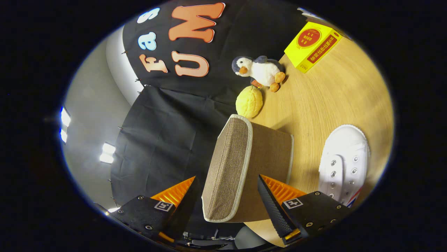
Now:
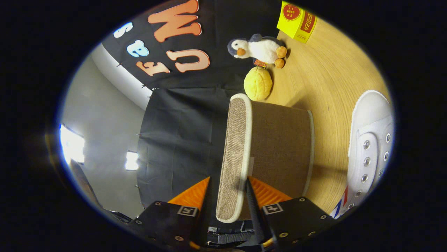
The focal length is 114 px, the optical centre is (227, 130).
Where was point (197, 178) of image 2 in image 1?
[171, 182]
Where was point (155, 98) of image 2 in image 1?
[144, 94]
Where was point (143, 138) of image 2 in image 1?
[123, 133]
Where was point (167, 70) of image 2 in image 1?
[165, 70]
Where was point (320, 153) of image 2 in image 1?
[296, 169]
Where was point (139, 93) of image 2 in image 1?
[131, 86]
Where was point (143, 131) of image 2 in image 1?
[125, 126]
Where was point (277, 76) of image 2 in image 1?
[269, 98]
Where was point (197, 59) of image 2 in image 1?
[197, 66]
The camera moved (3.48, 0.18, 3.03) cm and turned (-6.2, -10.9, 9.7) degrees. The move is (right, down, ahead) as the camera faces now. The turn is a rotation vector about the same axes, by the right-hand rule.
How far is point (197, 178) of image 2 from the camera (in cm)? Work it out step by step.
Same point in image 1: (171, 182)
Lens distortion: too large to triangulate
Depth ≈ 96.1 cm
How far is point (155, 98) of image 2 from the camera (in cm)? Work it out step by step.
Same point in image 1: (144, 94)
Lens distortion: too large to triangulate
Depth ≈ 125.0 cm
